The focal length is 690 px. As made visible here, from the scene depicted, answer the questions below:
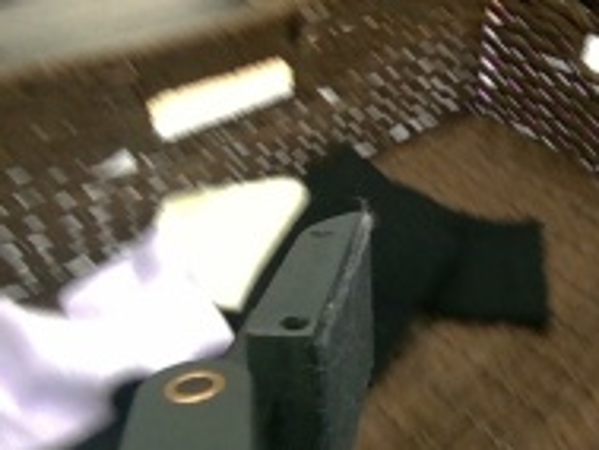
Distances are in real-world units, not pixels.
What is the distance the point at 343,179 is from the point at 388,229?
3.7 centimetres

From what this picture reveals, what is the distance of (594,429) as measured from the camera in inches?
5.98

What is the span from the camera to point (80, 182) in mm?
339

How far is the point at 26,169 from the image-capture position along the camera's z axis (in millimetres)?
324

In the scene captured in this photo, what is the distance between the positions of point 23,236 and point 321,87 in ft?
0.539

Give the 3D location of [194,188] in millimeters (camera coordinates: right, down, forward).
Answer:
(-51, -19, 369)

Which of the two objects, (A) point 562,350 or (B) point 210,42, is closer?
(A) point 562,350

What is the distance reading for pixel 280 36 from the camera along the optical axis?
0.362m

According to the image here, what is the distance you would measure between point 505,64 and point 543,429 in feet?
0.807

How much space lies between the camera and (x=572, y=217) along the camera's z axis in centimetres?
37.5

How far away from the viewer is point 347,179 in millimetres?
347

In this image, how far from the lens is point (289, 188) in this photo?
0.379m

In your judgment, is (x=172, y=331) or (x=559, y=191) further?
(x=559, y=191)

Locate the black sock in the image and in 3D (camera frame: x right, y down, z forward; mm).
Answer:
[442, 255], at (68, 14, 321)

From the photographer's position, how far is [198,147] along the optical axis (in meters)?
0.364

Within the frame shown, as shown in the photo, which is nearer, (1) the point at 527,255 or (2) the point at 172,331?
(2) the point at 172,331

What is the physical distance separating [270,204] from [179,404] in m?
0.296

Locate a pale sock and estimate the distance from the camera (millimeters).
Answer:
(7, 372), 298 millimeters

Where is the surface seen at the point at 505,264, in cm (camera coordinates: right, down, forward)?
(10.4, 2.0, 33.8)
